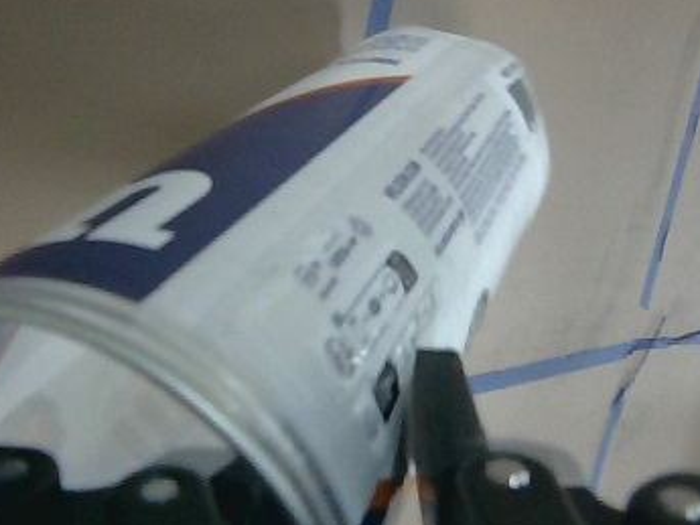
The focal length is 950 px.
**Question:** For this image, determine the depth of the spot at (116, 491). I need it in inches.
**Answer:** Maybe 4 inches.

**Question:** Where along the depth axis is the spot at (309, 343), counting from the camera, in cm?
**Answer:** That's 14 centimetres.

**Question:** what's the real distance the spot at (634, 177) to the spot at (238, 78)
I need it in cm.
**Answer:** Straight line: 25 centimetres.

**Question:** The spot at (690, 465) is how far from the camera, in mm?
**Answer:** The spot at (690, 465) sits about 639 millimetres away.

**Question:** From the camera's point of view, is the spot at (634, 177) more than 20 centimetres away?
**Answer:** Yes

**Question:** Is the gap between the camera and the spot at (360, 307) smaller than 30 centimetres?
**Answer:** Yes

